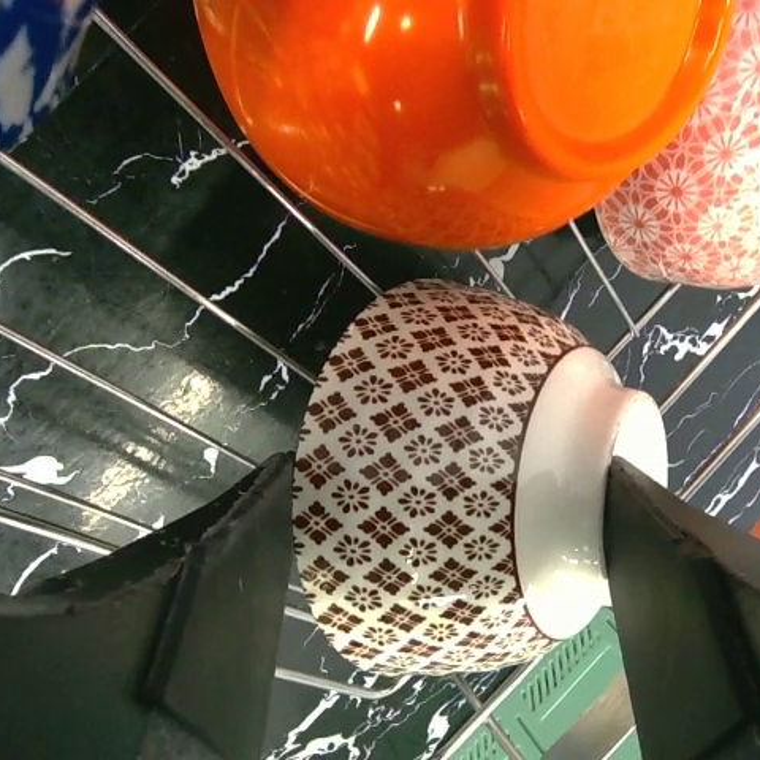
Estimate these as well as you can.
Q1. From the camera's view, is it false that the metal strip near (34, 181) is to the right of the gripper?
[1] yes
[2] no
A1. 1

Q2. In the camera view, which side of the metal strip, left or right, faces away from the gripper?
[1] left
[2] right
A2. 1

